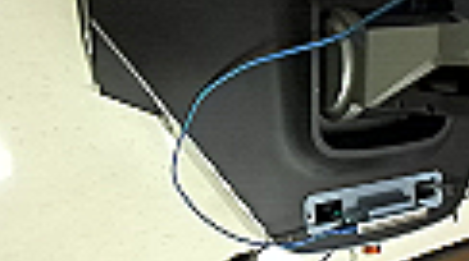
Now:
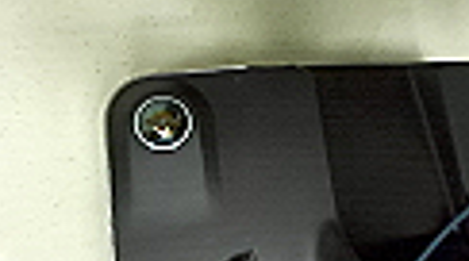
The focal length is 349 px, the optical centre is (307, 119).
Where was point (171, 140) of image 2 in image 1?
out of view
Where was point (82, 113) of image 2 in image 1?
out of view
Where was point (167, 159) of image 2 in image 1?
out of view
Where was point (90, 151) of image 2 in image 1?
out of view
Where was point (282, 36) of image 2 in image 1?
out of view
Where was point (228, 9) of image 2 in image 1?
out of view
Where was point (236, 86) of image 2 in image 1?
out of view
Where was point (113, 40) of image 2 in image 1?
out of view
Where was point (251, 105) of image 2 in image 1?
out of view
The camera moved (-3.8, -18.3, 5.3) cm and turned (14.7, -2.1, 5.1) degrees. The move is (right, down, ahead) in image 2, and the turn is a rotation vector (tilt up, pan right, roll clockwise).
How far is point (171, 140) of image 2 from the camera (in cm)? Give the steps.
Match in image 1: out of view, so can't triangulate
Estimated depth ~ 34.6 cm
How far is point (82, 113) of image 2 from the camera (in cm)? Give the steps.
Match in image 1: out of view, so can't triangulate
Estimated depth ~ 58.2 cm
